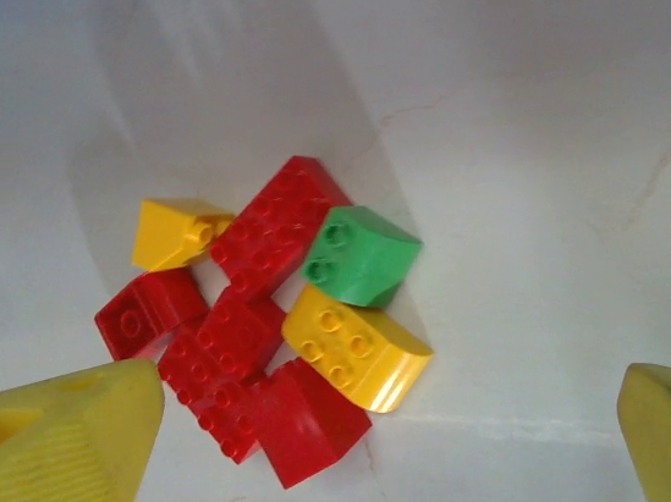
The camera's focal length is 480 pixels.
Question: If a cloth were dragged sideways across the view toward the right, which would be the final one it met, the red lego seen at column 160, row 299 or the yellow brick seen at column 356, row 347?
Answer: the yellow brick

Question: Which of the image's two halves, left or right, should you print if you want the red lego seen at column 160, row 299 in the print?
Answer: left

